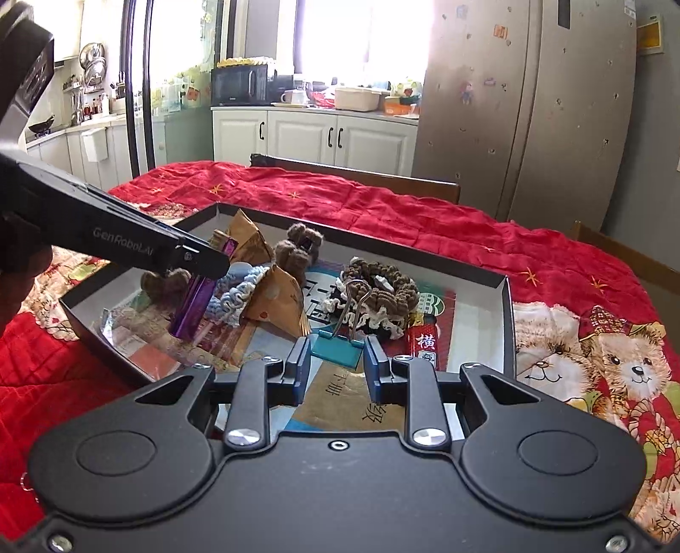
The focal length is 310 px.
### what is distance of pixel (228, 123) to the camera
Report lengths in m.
Roughly 1.831 m

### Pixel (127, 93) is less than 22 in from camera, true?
No

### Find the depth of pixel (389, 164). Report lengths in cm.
Roughly 163.4 cm

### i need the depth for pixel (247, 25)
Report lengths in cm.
Roughly 178.1 cm

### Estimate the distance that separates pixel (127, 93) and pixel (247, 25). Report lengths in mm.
Roughly 1102 mm

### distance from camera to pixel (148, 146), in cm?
Roughly 153.7 cm

